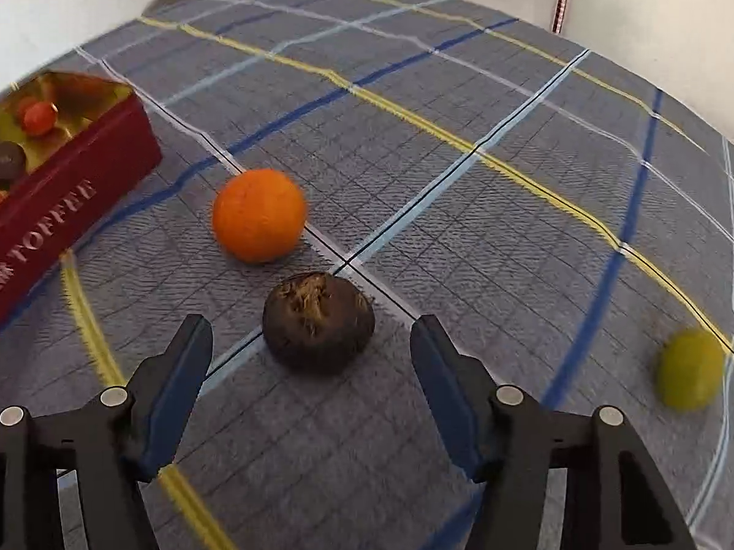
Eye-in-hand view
Measured side to side, is the dark brown fruit larger than 3 inches?
nope
What does the orange measure across?
1.6 inches
which is deeper the orange or the dark brown fruit
the orange
